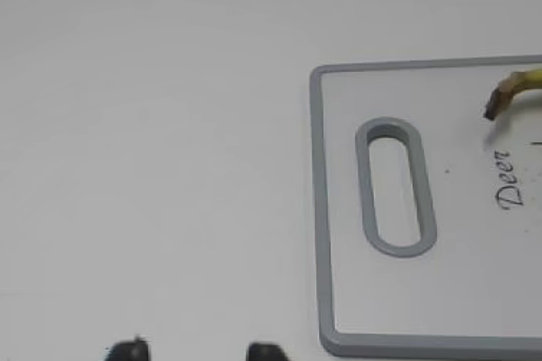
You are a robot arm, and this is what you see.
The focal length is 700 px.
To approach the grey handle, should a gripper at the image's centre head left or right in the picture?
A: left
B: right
B
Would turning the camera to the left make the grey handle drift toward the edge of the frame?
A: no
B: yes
B
